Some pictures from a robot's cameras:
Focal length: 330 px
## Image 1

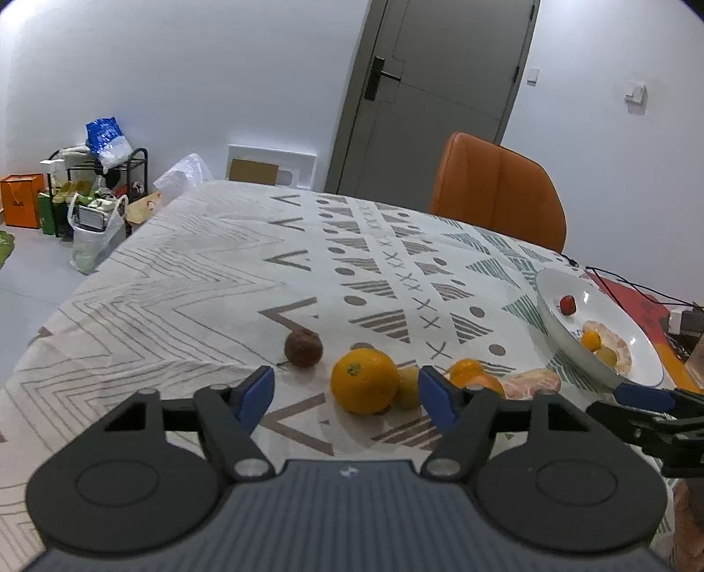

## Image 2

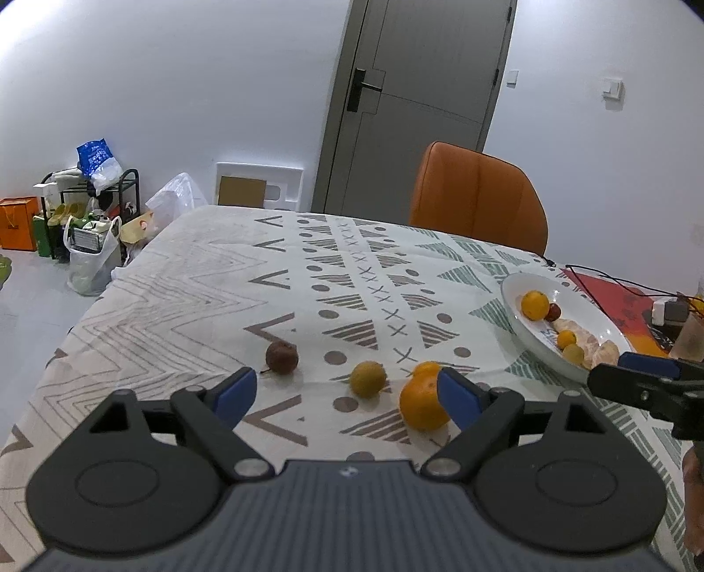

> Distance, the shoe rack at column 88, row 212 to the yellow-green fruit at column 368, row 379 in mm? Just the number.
1805
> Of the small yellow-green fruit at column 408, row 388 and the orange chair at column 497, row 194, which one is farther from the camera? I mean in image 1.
orange chair
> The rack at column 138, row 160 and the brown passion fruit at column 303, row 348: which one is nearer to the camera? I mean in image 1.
brown passion fruit
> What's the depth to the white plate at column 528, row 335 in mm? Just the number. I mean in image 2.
286
